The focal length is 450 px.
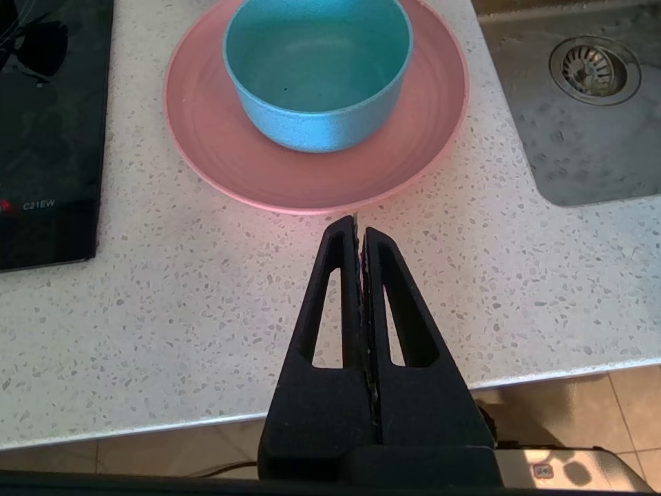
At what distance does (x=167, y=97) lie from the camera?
27.9 cm

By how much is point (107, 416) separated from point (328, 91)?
24.0 centimetres

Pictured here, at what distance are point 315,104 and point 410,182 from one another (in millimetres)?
89

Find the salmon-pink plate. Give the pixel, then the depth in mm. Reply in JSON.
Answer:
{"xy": [215, 149], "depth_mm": 275}

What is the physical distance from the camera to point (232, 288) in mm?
263

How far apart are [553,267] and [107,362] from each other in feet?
0.866

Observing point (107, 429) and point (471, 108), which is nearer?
point (107, 429)

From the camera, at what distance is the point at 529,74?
318mm

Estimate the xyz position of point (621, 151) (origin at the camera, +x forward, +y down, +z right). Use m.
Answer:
(0.293, -0.062, 0.187)

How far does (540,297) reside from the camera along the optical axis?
0.257m

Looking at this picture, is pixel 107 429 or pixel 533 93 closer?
pixel 107 429

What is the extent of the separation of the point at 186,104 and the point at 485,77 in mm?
203

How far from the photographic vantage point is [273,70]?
0.301 meters

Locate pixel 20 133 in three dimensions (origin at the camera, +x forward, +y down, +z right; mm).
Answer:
(305, -81, -219)

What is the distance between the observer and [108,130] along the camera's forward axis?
30.7 centimetres

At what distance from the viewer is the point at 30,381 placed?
0.246 metres

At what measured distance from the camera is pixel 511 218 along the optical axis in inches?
10.83
